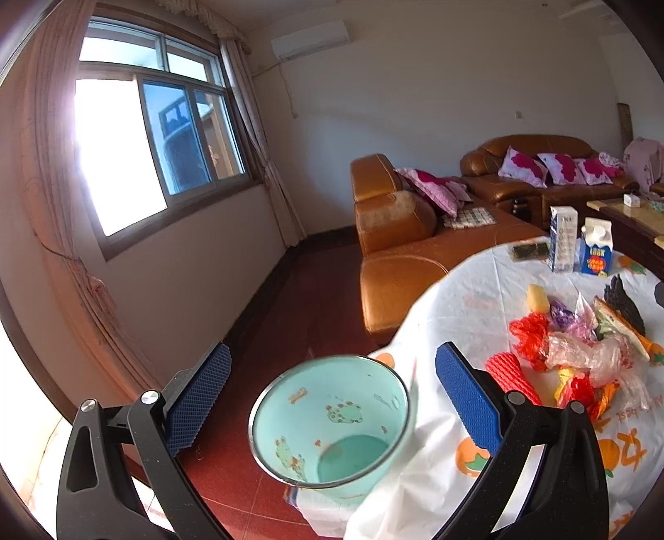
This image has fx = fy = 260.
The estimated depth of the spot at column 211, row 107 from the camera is 1.8 metres.
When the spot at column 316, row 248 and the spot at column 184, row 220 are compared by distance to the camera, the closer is the spot at column 184, row 220.
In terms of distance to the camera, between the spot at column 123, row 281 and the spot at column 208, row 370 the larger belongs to the spot at column 123, row 281.
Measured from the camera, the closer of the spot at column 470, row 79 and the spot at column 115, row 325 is the spot at column 115, row 325.
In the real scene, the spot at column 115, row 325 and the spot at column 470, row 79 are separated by 3.5 metres, point to point.
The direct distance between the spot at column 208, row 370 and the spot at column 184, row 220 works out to 1.5 metres.
